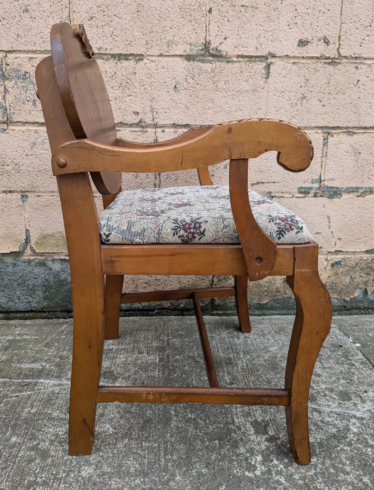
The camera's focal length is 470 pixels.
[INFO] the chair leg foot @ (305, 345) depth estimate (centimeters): 82.1
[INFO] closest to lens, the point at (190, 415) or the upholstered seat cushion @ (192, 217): upholstered seat cushion @ (192, 217)
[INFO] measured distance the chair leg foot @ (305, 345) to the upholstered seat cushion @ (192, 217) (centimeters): 30.1
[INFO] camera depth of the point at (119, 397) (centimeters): 83.6
